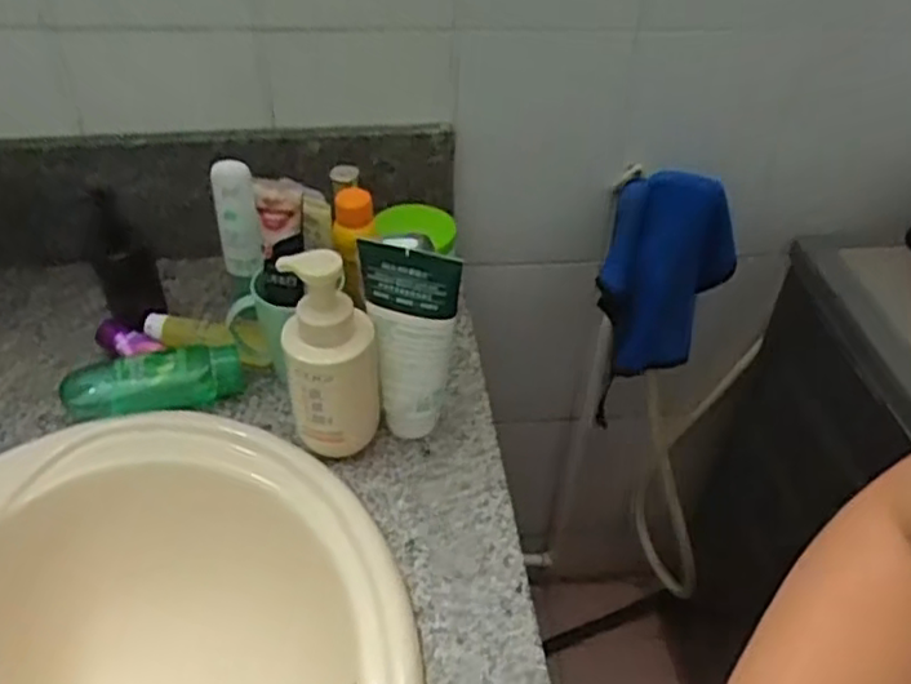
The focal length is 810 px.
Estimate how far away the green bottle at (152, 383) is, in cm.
77.5
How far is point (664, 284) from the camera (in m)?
0.979
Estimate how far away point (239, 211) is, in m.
0.774
